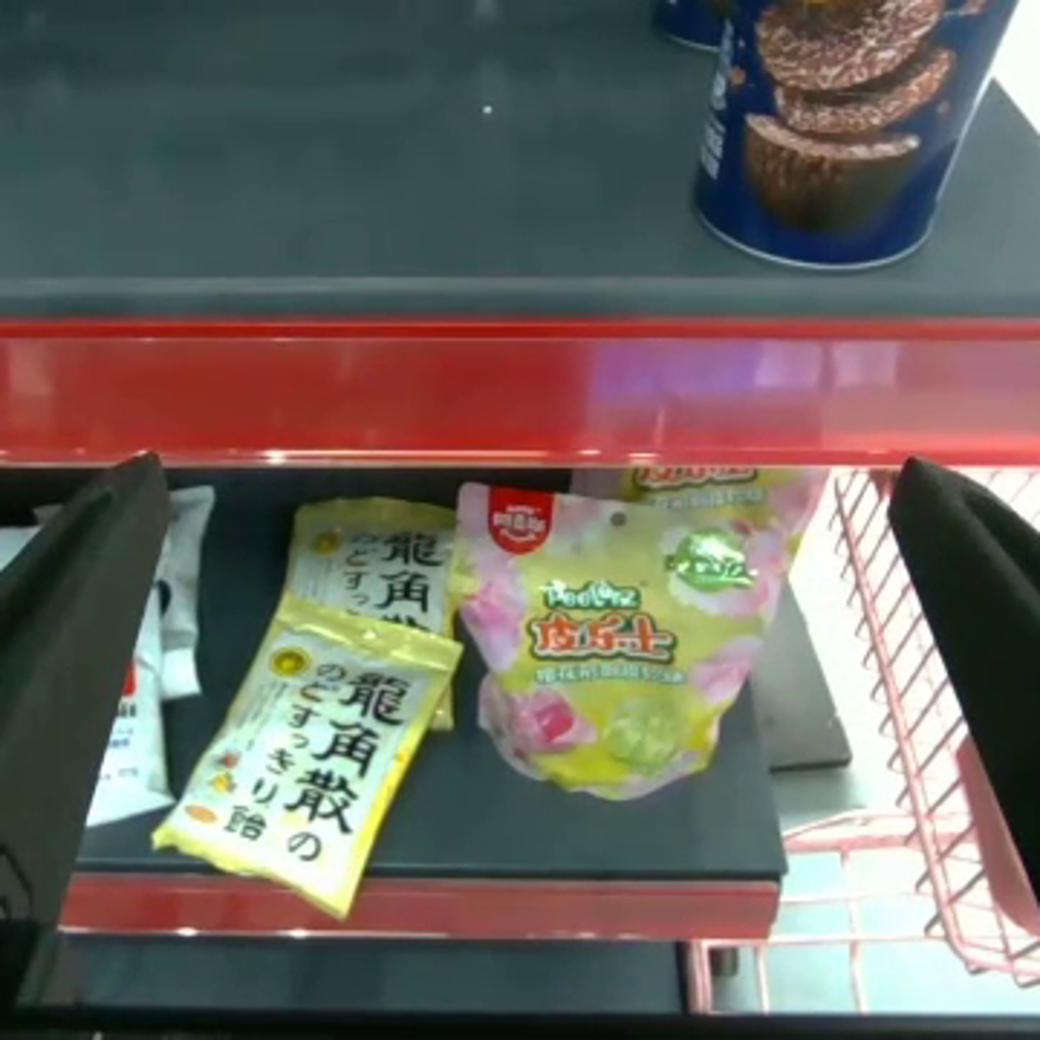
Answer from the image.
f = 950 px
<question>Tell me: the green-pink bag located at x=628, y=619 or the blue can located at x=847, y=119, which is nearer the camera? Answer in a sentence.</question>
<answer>In the comparison between the green-pink bag located at x=628, y=619 and the blue can located at x=847, y=119, the closer to the camera is the blue can.</answer>
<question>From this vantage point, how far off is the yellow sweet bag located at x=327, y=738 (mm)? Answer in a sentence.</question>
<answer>In camera coordinates, the yellow sweet bag located at x=327, y=738 has a depth of 606 millimetres.</answer>
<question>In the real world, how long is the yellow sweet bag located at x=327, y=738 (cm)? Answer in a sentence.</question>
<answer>A ruler laid along the yellow sweet bag located at x=327, y=738 would read about 18.0 centimetres.</answer>
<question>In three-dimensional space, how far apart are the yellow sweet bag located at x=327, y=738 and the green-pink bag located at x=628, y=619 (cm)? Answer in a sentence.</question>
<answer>A straight line from the yellow sweet bag located at x=327, y=738 to the green-pink bag located at x=628, y=619 would be 21.6 centimetres long.</answer>
